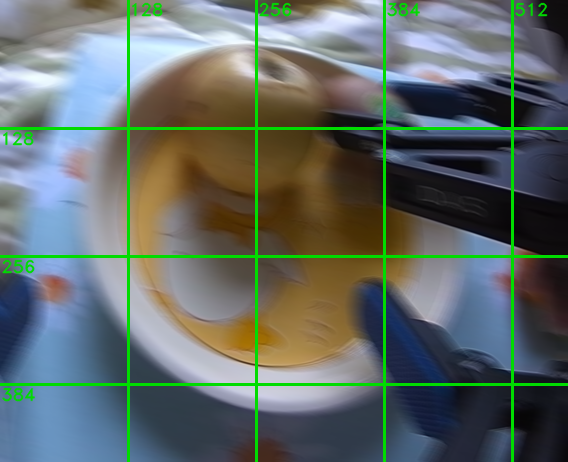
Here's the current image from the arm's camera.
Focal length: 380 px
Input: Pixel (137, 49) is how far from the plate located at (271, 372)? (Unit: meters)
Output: Roughly 0.224 m.
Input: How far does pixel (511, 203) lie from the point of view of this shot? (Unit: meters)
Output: Looks like 0.101 m.
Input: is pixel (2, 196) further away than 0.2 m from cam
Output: Yes.
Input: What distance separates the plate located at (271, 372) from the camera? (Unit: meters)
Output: The plate located at (271, 372) sits about 0.164 m away.
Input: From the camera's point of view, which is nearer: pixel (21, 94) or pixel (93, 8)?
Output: Closer: pixel (21, 94)
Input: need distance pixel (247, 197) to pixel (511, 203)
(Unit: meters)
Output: It comes to 0.135 m.
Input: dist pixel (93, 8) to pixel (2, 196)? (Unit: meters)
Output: Roughly 0.331 m.
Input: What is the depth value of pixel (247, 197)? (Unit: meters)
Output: It's roughly 0.201 m from the lens.
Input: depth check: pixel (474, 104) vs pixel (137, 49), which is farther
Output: It's pixel (137, 49).
